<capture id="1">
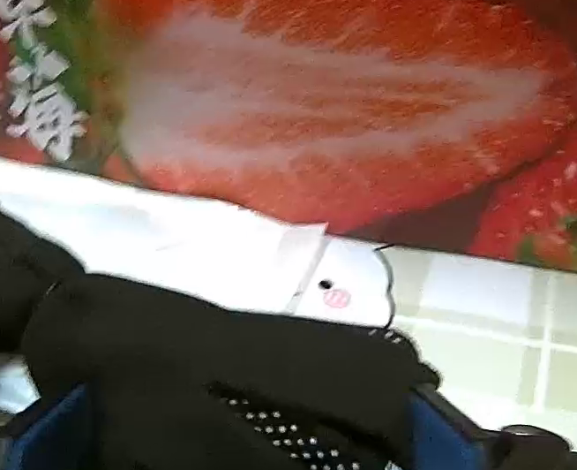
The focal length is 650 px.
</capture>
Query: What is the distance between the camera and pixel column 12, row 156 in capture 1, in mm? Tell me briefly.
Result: Roughly 266mm from the viewpoint.
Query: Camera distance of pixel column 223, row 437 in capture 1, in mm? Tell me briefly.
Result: 134mm, roughly.
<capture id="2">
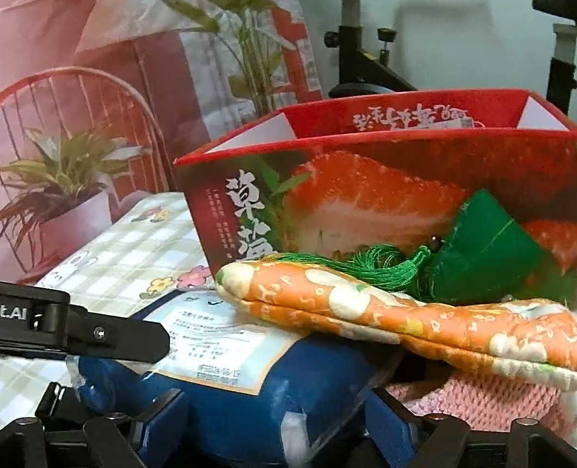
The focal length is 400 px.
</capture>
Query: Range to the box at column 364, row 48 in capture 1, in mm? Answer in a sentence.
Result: It's 183mm away.
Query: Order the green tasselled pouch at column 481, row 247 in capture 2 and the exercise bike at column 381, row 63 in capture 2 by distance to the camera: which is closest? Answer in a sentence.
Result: The green tasselled pouch is closer.
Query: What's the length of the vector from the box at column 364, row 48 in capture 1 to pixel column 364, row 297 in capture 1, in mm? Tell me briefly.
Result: About 80mm.
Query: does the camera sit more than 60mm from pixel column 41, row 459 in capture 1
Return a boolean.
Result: true
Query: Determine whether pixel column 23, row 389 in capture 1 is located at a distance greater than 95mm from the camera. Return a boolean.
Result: true
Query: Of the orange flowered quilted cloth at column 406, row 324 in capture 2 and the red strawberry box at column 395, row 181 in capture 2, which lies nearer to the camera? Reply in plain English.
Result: The orange flowered quilted cloth, by the look of it.
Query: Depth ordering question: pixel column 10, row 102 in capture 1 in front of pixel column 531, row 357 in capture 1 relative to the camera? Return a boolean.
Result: false
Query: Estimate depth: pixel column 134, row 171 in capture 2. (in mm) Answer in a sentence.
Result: I'd say 736mm.
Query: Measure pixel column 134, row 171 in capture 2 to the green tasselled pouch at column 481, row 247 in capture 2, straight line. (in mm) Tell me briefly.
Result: Estimated: 675mm.
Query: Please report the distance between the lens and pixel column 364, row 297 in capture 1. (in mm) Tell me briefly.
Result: Depth: 214mm.
